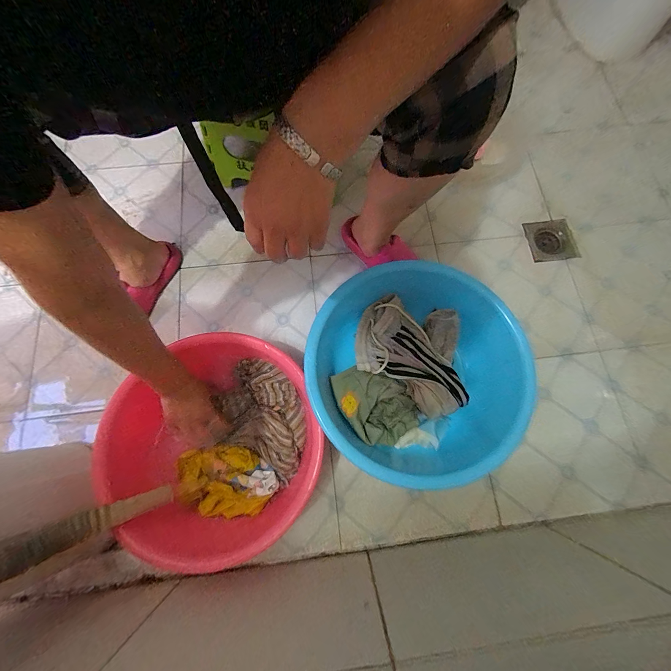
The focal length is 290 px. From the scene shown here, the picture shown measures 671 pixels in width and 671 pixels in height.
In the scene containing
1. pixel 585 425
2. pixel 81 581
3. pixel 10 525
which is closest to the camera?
pixel 10 525

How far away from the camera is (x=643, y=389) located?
608mm

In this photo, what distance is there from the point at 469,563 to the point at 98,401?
2.485ft

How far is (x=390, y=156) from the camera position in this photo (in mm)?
385

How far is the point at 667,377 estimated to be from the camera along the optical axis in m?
0.61

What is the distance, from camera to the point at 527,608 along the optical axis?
1.404 ft

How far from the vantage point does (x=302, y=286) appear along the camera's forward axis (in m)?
0.67

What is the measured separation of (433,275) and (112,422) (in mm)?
616

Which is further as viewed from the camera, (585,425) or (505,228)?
(505,228)

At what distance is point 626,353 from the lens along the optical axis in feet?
2.06

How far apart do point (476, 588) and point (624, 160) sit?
1010 millimetres

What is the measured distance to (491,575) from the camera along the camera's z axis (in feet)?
1.55

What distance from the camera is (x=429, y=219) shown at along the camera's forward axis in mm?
720

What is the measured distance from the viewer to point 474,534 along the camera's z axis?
0.53 m

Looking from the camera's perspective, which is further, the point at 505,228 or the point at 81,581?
the point at 505,228

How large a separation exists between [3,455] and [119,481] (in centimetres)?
17.7

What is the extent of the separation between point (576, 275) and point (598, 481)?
0.44 meters

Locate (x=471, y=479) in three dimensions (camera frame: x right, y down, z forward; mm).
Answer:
(233, 247, 500)

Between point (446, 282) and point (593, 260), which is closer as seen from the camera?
point (446, 282)

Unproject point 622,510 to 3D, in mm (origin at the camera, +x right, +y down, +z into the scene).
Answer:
(528, 322, 536)

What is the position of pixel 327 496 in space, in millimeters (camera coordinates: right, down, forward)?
(-15, 303, 549)

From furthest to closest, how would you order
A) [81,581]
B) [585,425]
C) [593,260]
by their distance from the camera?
[593,260] > [585,425] > [81,581]

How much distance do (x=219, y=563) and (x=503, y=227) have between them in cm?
87.6
